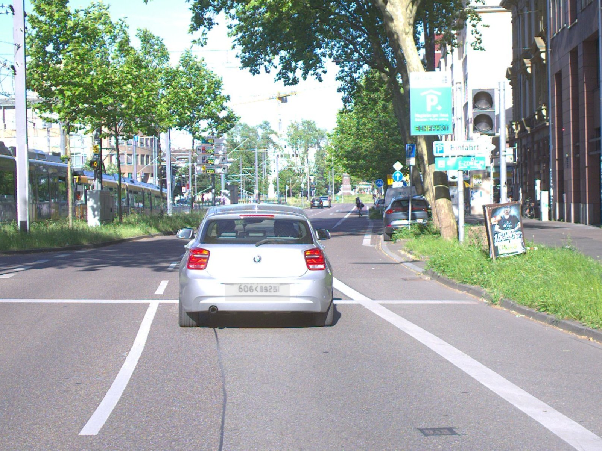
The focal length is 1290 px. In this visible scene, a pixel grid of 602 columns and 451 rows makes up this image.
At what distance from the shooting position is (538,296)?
16716mm

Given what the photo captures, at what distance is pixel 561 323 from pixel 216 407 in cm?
652

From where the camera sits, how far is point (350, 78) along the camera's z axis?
70007mm

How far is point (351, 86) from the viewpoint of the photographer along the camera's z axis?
7102cm

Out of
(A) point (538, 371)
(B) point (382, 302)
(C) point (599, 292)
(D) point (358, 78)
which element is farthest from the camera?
(D) point (358, 78)

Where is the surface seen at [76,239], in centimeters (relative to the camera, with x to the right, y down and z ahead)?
(-643, 42, 3695)

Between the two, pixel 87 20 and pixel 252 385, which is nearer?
pixel 252 385

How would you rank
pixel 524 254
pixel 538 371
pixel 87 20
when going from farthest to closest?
pixel 87 20 > pixel 524 254 > pixel 538 371

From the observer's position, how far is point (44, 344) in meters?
13.3

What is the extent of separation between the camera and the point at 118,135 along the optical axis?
167 feet

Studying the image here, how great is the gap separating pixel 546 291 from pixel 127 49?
123ft

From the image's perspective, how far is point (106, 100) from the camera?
137 ft

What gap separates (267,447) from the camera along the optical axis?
8.08 metres

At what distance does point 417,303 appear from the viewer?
59.9 ft

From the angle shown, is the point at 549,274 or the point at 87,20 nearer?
the point at 549,274

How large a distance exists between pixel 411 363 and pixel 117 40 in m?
40.7

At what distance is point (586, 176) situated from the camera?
5559 centimetres

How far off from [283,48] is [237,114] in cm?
1218

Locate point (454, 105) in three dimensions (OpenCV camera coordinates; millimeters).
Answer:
(3675, -2858, 30756)

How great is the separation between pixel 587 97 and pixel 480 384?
46.6 m

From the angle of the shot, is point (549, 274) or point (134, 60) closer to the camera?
point (549, 274)

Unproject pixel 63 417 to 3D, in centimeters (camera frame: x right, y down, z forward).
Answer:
(-164, 132, 895)

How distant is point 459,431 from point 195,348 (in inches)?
196
